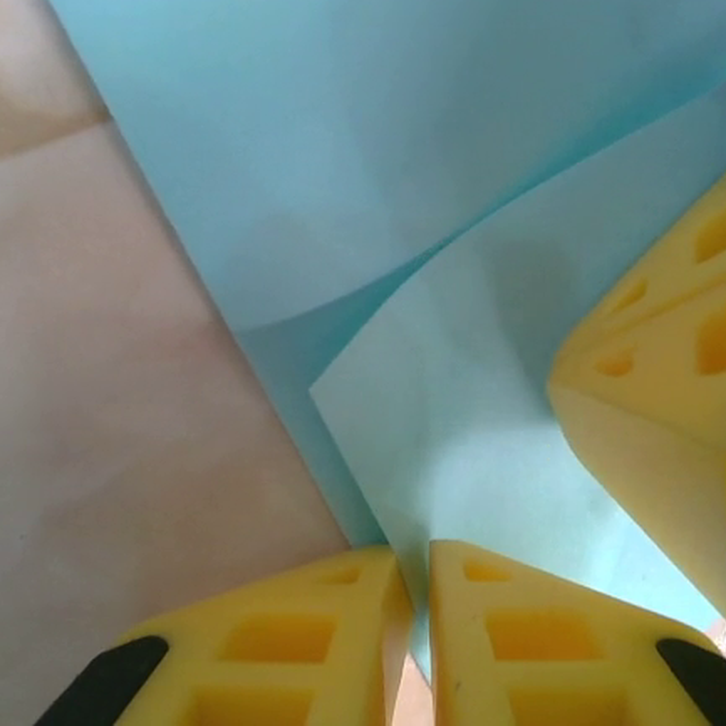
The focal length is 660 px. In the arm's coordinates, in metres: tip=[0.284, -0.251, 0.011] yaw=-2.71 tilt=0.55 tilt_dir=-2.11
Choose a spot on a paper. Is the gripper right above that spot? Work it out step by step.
Paper: at (458, 453)
Going straight down, the gripper lands at: (410, 570)
Error right in the picture ≈ 0.008 m
Error up in the picture ≈ 0.016 m
Picture right, in the arm's axes = (cos(yaw), sin(yaw)) = (cos(-2.71), sin(-2.71)) = (-0.908, -0.418)
Picture up, in the arm's axes = (-sin(yaw), cos(yaw)) = (0.418, -0.908)
Move = error right * picture right + error up * picture up = 0.008 * (-0.908, -0.418) + 0.016 * (0.418, -0.908) = (-0.001, -0.018) m
New position = tip + move = (0.284, -0.251) + (-0.001, -0.018) = (0.283, -0.269) m
Length of the move = sqrt((-0.001)^2 + (-0.018)^2) = 0.018 m
Lined up (within 0.02 m)? 0.018 < 0.02, so yes
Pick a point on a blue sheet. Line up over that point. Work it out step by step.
Blue sheet: at (336, 93)
Going straight down, the gripper lands at: (410, 570)
Error right in the picture ≈ -0.011 m
Error up in the picture ≈ 0.063 m
Picture right, in the arm's axes = (cos(yaw), sin(yaw)) = (cos(-2.71), sin(-2.71)) = (-0.908, -0.418)
Picture up, in the arm's axes = (-sin(yaw), cos(yaw)) = (0.418, -0.908)
Move = error right * picture right + error up * picture up = -0.011 * (-0.908, -0.418) + 0.063 * (0.418, -0.908) = (0.036, -0.053) m
New position = tip + move = (0.284, -0.251) + (0.036, -0.053) = (0.320, -0.304) m
Length of the move = sqrt(0.036^2 + (-0.053)^2) = 0.064 m
Lined up before the move (within 0.02 m)? 0.064 >= 0.02, so no
